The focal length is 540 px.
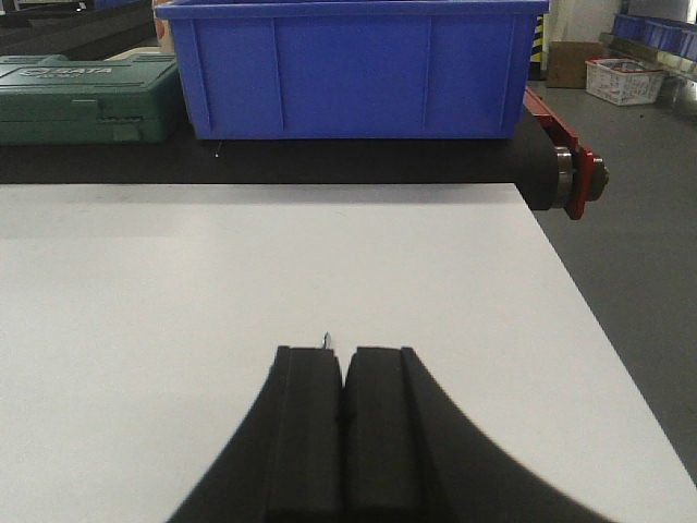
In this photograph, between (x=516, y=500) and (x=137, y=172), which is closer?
(x=516, y=500)

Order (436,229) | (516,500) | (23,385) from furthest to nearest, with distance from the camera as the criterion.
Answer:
(436,229) → (23,385) → (516,500)

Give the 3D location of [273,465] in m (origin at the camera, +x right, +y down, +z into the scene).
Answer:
(-0.011, 0.032, 0.077)

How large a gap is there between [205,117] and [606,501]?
0.635 metres

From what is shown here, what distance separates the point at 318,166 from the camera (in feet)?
2.390

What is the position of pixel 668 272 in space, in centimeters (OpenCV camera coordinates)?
(113.4, 10.5, 192.4)

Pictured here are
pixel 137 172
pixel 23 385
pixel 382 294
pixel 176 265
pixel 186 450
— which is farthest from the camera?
pixel 137 172

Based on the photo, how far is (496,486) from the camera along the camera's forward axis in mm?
71

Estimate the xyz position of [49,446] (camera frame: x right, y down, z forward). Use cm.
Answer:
(-19.2, 13.1, 35.0)

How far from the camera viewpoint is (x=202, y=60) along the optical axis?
69.9 cm

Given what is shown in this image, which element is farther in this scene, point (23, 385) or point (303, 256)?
point (303, 256)

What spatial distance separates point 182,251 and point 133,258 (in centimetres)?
4.9

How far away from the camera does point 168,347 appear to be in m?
0.435

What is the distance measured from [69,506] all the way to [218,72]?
1.784 feet

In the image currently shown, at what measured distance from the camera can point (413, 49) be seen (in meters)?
0.677

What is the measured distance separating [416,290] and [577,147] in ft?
1.294

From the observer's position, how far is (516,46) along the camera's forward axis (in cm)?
66.7

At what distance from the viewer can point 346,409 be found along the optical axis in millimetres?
92

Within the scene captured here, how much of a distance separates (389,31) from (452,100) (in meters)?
0.121

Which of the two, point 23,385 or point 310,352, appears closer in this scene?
point 310,352

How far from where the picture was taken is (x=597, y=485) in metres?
0.315

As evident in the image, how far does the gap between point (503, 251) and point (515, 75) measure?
26.2 cm

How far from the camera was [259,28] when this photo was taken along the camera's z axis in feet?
2.209
